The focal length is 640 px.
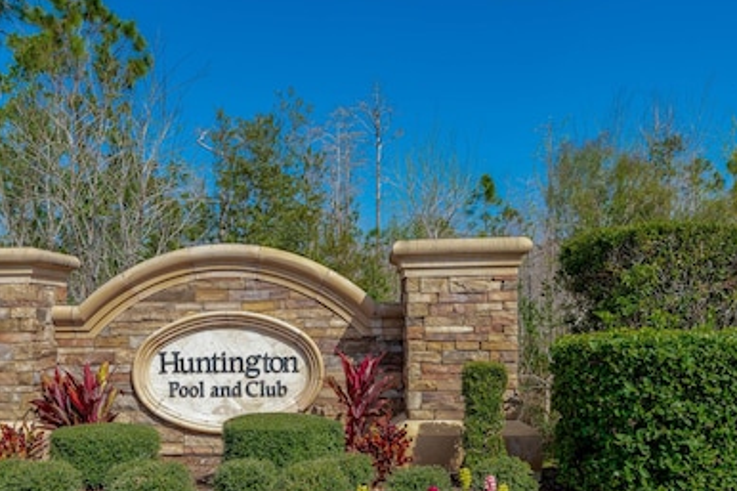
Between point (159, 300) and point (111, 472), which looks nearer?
point (111, 472)

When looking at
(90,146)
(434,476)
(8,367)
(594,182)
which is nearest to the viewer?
(434,476)

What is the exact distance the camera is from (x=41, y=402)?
595 centimetres

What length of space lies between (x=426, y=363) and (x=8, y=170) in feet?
31.9

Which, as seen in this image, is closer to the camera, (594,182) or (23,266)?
(23,266)

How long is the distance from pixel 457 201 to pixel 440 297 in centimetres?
902

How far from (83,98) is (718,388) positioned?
36.4 feet

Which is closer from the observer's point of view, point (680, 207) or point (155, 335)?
point (155, 335)

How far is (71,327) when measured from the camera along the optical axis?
6.48 metres

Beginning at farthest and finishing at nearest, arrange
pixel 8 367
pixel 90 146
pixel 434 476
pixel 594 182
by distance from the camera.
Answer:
pixel 594 182, pixel 90 146, pixel 8 367, pixel 434 476

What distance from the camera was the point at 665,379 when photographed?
4914mm

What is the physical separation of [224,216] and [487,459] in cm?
960

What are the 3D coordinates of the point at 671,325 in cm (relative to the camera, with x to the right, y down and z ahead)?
(303, 83, 679)

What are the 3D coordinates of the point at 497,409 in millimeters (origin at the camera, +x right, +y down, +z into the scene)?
(1081, 1404, 5485)

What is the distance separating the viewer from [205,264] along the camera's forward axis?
6523 millimetres

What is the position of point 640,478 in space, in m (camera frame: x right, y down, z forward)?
(2.01, 1.75, 4.87)

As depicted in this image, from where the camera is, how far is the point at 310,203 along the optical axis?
1409cm

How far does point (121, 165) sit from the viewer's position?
12.0m

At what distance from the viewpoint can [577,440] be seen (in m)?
5.28

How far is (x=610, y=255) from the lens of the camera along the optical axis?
6966mm

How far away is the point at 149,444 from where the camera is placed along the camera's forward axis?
5.47 m

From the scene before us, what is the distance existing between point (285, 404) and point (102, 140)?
7.50 m

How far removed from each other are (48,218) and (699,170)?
12.7 meters
